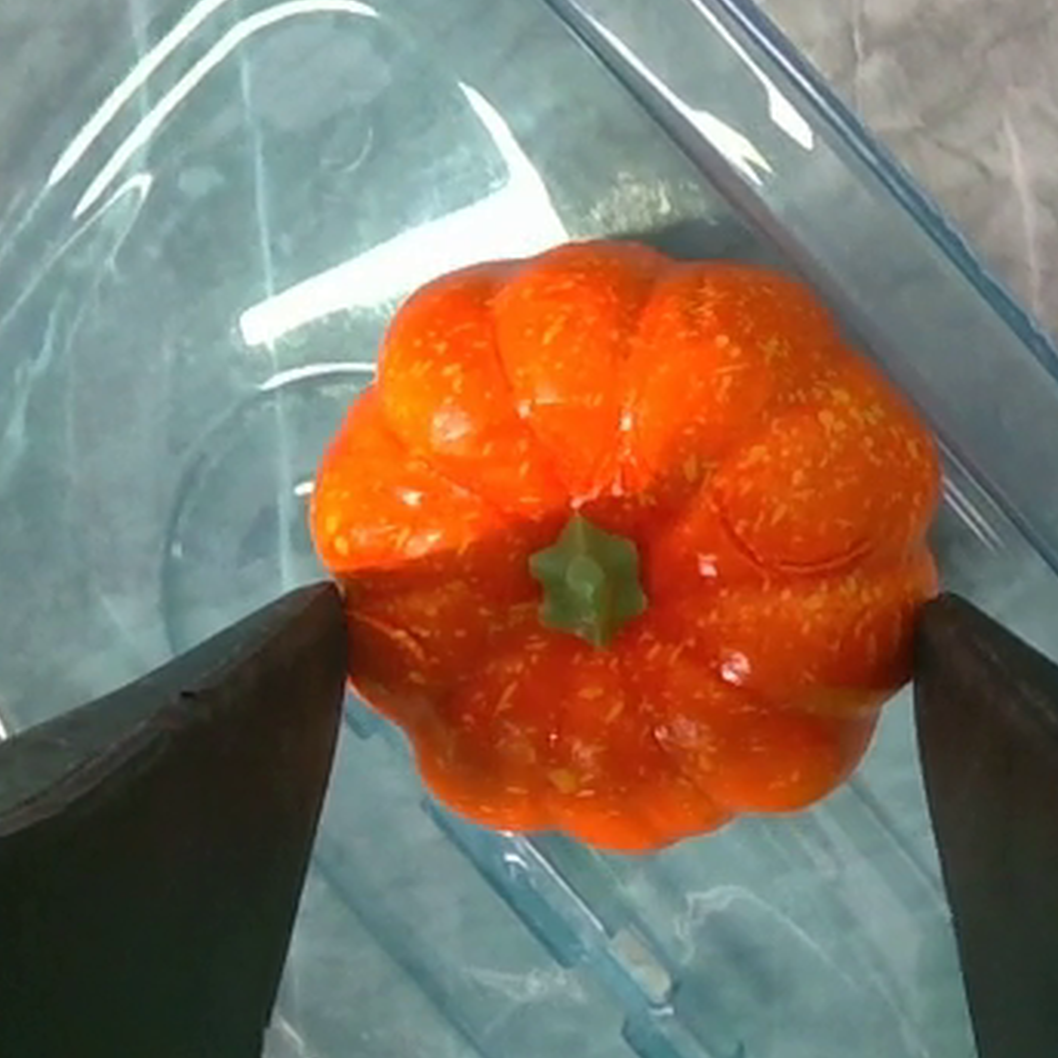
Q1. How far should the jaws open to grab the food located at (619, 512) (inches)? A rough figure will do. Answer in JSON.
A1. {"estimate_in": 3}

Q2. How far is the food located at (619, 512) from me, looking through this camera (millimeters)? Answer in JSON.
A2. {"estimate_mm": 134}

